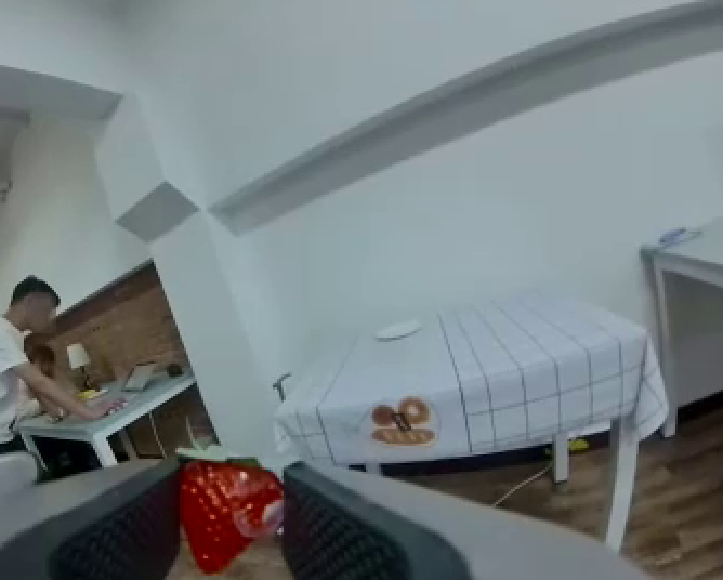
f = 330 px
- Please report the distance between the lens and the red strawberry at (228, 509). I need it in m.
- 0.088 m.
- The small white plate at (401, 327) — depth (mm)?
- 1146 mm.
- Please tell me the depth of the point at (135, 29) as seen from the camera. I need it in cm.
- 116.9 cm.
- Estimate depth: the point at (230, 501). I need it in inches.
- 3.5 in.
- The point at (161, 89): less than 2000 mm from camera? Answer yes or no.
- Yes.
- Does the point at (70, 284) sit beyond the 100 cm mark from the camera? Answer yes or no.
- Yes.
